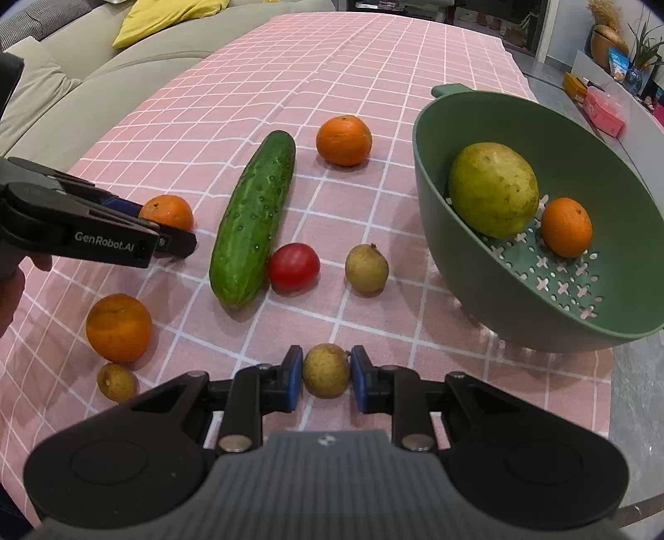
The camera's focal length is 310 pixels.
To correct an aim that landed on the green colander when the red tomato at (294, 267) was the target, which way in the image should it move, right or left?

left

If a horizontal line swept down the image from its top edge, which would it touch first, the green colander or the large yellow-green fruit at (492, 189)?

the large yellow-green fruit

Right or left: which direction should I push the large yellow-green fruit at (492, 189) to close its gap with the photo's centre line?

left

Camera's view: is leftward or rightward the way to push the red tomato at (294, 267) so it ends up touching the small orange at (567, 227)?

rightward

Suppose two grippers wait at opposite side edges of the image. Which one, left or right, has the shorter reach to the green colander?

right

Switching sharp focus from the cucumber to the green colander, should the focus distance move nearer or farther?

nearer

